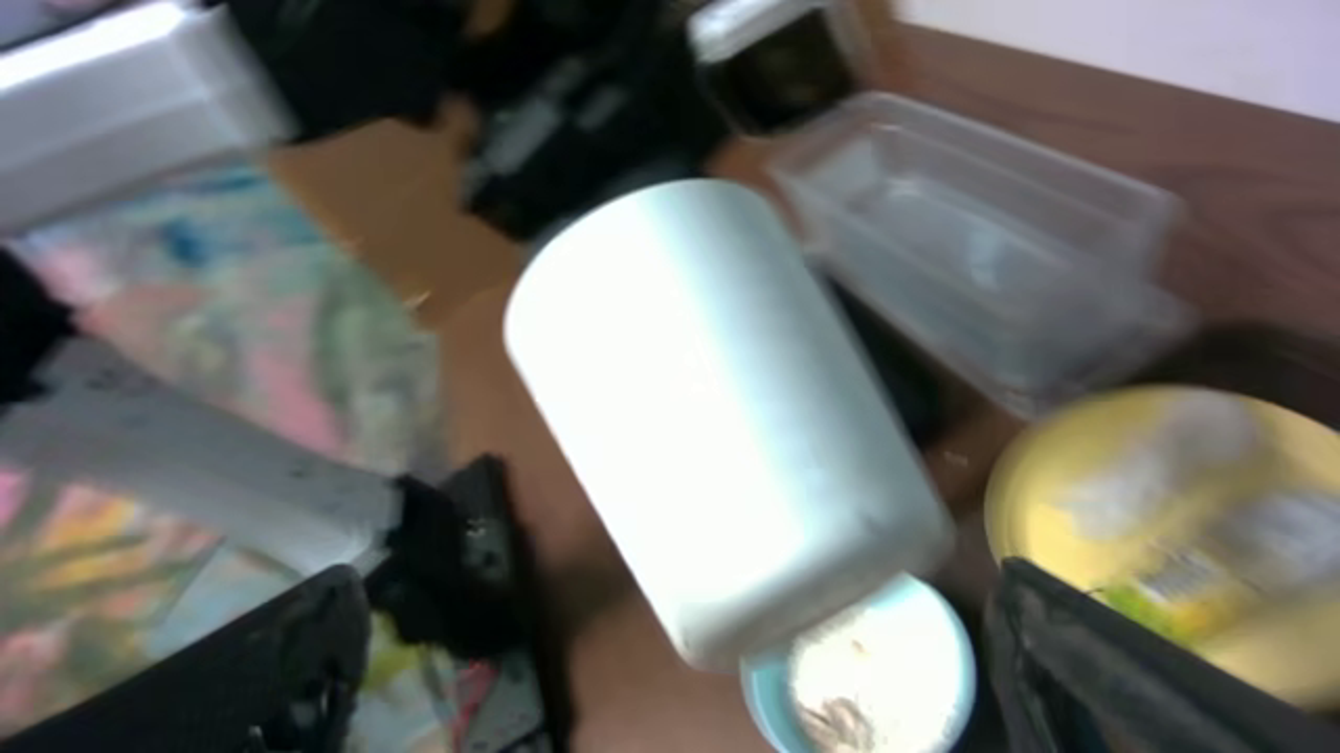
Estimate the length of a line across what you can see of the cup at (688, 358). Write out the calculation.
True size ~ 9.6 cm
Opposite edges: (604, 206), (831, 614)
Size in pixels = sqrt((831 - 604)**2 + (614 - 206)**2) = 467 px
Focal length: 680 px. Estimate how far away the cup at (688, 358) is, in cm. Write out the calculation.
Depth = focal length * true size / size in pixels = 680 * 9.6 / 467 = 14.0 cm
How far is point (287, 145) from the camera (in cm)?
26.3
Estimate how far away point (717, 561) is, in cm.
12.9
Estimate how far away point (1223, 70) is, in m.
0.563
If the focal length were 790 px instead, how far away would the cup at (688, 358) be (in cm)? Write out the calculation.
Depth = focal length * true size / size in pixels = 790 * 9.6 / 467 = 16.2 cm
